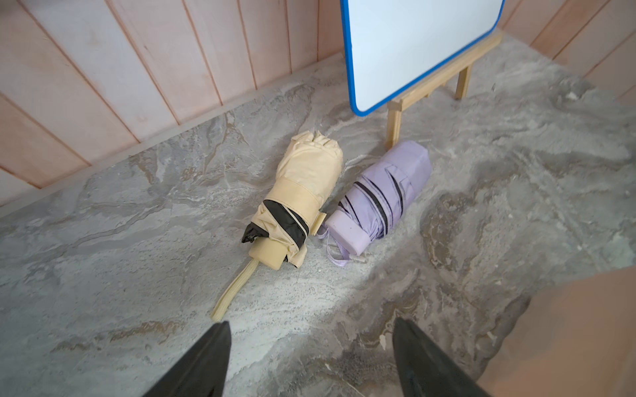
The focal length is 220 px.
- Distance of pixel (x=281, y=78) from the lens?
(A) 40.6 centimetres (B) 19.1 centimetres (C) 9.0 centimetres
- A
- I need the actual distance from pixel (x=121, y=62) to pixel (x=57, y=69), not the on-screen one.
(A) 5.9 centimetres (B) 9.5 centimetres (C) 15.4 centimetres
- A
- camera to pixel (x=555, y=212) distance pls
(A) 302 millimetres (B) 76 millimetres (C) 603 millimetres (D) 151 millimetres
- A
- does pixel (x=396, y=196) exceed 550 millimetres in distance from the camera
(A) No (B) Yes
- A
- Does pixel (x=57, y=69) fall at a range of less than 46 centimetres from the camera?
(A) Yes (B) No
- A
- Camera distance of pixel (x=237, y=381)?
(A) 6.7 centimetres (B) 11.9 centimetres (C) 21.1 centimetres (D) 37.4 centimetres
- C
